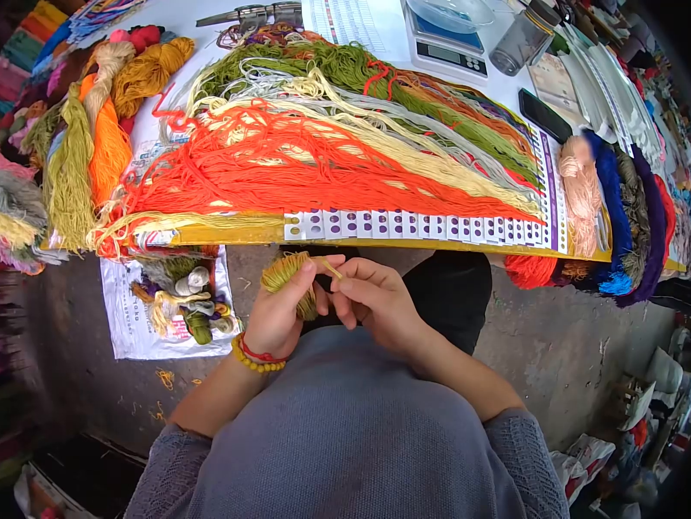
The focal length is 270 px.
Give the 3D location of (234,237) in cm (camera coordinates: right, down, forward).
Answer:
(-14.9, -3.1, 33.9)

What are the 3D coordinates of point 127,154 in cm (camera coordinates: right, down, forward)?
(-36.9, -18.9, 31.7)

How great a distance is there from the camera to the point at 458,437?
6.87 inches

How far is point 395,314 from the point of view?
9.66 inches

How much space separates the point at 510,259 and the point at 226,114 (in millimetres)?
796

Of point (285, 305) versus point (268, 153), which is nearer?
point (285, 305)

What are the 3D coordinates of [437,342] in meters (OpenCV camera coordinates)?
(0.101, 0.088, 0.266)

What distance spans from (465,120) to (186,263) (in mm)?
998

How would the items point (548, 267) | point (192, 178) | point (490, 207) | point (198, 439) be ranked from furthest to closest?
point (548, 267)
point (490, 207)
point (192, 178)
point (198, 439)

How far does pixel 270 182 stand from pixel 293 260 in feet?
0.42

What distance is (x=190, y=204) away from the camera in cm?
32.0

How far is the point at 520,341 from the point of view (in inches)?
41.17

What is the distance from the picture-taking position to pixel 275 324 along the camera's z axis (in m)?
0.23

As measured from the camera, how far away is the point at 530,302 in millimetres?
1056

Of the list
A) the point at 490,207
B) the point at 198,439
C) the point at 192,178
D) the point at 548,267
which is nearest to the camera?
the point at 198,439

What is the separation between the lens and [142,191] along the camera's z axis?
32.1 cm

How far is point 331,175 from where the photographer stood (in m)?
0.32

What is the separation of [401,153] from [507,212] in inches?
7.47

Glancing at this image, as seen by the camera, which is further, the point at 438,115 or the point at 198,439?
the point at 438,115

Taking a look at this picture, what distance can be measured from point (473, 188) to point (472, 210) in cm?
3.6

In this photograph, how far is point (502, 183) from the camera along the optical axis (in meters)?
0.36

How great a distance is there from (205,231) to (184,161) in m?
0.11
